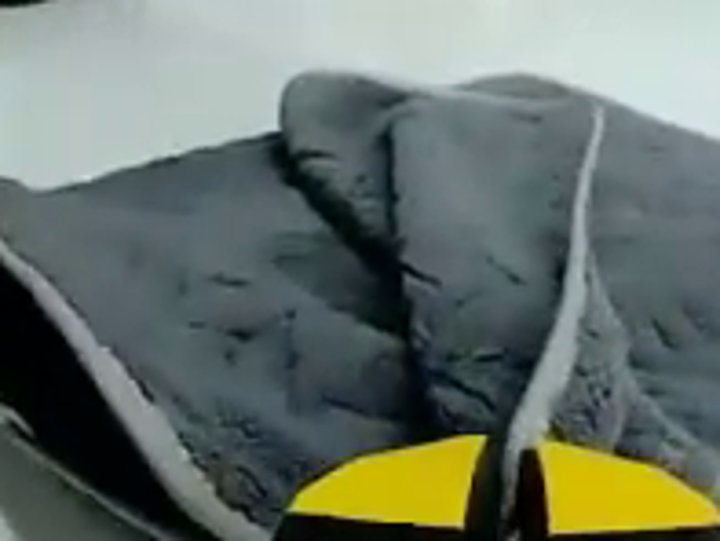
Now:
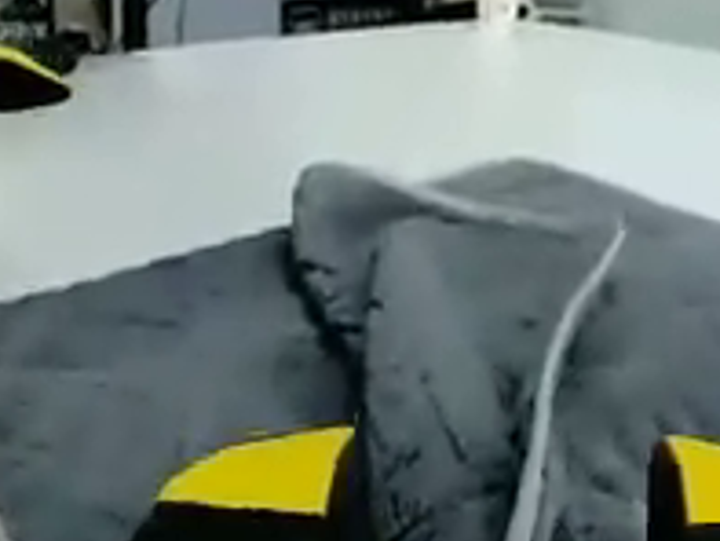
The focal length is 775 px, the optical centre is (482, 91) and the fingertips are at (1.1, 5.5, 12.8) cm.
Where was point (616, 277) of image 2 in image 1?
[615, 182]
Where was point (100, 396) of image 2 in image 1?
[102, 282]
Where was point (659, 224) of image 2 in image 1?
[657, 138]
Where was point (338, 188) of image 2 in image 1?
[330, 87]
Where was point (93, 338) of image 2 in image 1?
[100, 227]
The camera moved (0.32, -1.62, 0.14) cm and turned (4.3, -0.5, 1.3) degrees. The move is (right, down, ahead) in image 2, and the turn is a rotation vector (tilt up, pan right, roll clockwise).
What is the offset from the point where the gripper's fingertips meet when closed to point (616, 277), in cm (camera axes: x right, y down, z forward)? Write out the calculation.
Same point in image 1: (615, 182)
Lens distortion: too large to triangulate
Depth ~ 29.8 cm
Right of the camera ~ 5.3 cm
Down from the camera ~ 7.4 cm
From the fingertips = (right, down, depth) - fingertips = (5.3, 7.4, 29.8) - (1.1, 5.5, 12.8) = (4.2, 1.9, 17.0) cm
Would closing now pinch that exact spot? no
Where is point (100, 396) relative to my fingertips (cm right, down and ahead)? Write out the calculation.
Same point in image 1: (102, 282)
Lens distortion: too large to triangulate
Depth ~ 19.6 cm
Right of the camera ~ -11.3 cm
Down from the camera ~ 9.0 cm
From the fingertips = (right, down, depth) - fingertips = (-11.3, 9.0, 19.6) - (1.1, 5.5, 12.8) = (-12.4, 3.5, 6.8) cm
Would closing now pinch that exact spot? no
